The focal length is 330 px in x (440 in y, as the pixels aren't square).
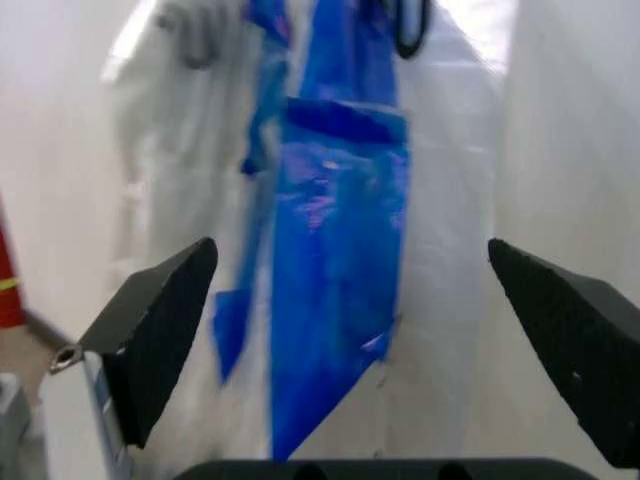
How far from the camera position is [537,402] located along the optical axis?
0.235m

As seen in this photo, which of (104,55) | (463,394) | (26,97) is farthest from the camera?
(26,97)

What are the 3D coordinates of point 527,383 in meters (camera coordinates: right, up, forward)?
(0.155, -0.077, 0.235)

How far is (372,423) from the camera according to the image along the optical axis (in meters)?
0.230

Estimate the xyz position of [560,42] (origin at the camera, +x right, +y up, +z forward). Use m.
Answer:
(0.143, 0.088, 0.187)

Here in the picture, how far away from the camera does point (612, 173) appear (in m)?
0.189

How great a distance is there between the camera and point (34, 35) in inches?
17.47

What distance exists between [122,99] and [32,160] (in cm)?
42.9

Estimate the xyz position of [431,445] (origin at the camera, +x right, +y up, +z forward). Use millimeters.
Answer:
(69, -91, 192)

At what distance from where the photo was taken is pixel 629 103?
17.9 centimetres

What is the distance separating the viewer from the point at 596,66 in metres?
0.182

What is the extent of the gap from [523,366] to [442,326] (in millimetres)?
102

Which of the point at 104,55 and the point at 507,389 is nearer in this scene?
the point at 507,389

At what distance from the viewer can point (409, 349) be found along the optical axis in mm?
197

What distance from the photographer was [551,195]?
0.672 feet

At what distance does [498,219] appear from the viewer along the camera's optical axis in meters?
0.222

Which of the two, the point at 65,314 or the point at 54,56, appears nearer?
the point at 54,56

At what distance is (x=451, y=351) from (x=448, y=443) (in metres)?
0.044

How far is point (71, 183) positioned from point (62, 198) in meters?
0.036

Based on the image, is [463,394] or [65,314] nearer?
[463,394]

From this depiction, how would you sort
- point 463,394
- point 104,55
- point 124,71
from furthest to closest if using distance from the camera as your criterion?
point 104,55 → point 124,71 → point 463,394

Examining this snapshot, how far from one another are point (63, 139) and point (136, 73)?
331 mm
